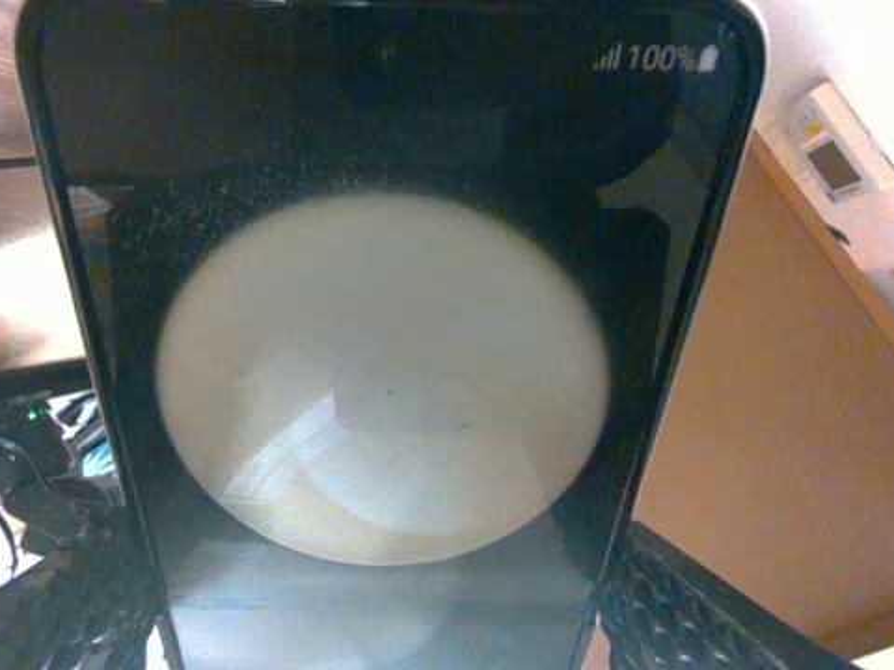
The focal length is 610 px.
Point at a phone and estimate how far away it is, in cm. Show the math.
Position in the image: (390, 194)
Edge pixels: (84, 335), (684, 332)
Size in pixels = sqrt((684 - 84)^2 + (335 - 332)^2) = 600 px
True size: about 7.3 cm
Distance from the camera = focal length * true size / size in pixels = 610 * 7.3 / 600 = 7.4 cm
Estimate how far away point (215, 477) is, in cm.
8.3
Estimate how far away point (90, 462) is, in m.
0.548
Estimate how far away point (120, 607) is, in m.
0.087
